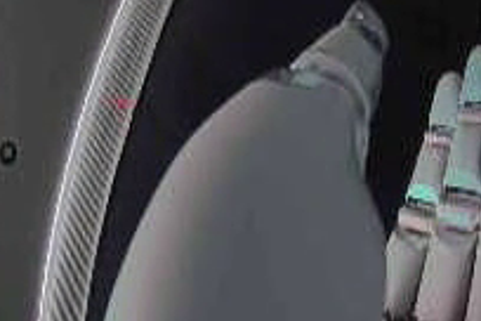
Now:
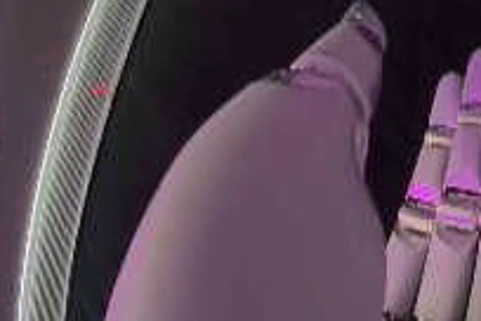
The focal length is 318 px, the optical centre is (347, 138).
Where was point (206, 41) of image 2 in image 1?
[227, 56]
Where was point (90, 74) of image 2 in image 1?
[111, 87]
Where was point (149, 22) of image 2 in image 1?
[170, 36]
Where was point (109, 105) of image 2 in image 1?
[130, 117]
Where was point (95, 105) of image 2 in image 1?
[116, 117]
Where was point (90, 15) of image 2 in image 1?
[111, 29]
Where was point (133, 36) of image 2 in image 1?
[153, 50]
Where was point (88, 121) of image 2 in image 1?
[109, 133]
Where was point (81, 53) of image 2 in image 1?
[102, 66]
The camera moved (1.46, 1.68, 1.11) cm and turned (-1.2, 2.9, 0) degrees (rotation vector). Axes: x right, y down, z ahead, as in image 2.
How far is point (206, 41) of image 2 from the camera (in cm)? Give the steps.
Same point in image 1: (227, 56)
Lens distortion: too large to triangulate
Depth by eye ≈ 98.1 cm
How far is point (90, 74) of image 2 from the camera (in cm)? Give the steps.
Same point in image 1: (111, 87)
Lens distortion: too large to triangulate
Depth by eye ≈ 107.9 cm
